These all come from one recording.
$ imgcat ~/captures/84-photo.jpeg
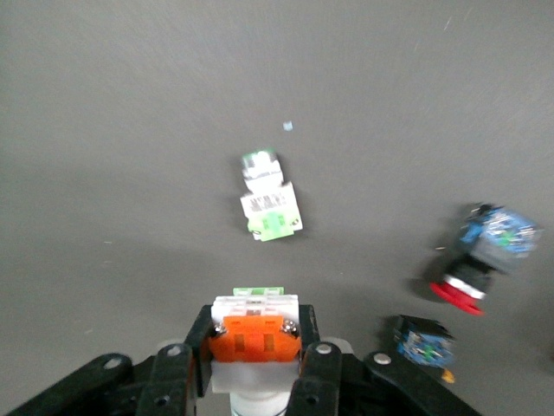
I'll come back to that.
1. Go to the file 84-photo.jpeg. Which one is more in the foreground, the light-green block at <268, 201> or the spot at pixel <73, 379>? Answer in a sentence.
Pretty sure it's the spot at pixel <73, 379>.
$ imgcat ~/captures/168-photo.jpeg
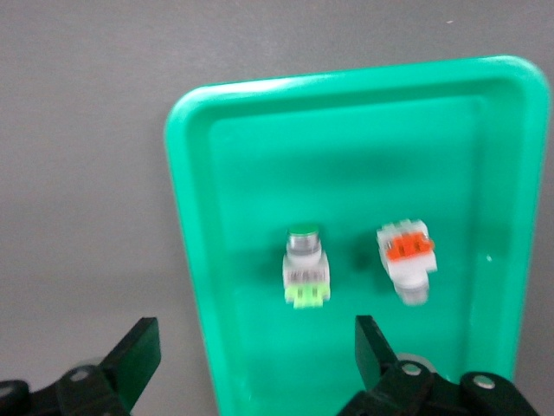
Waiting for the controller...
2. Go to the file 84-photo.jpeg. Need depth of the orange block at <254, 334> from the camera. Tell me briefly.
Around 133 mm.
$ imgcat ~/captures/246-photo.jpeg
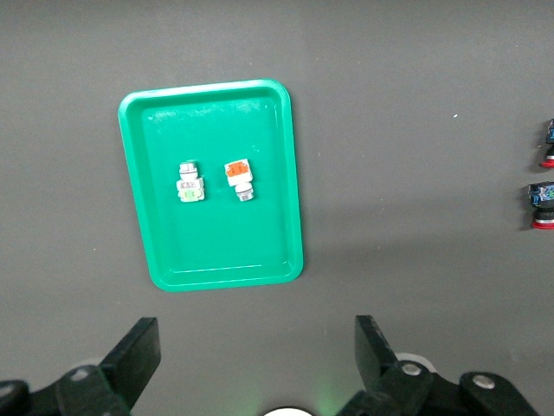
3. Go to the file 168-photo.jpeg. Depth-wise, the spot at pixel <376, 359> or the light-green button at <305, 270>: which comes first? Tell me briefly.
The spot at pixel <376, 359>, by the look of it.
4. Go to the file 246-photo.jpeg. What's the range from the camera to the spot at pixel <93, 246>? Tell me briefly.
Approximately 588 mm.
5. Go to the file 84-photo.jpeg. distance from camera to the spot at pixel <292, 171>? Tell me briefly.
Roughly 260 mm.
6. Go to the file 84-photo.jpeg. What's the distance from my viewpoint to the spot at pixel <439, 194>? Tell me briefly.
Approximately 257 mm.
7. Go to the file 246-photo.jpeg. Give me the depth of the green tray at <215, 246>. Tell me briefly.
Depth: 587 mm.
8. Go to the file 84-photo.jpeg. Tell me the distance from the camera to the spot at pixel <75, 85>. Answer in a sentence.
I'd estimate 253 mm.
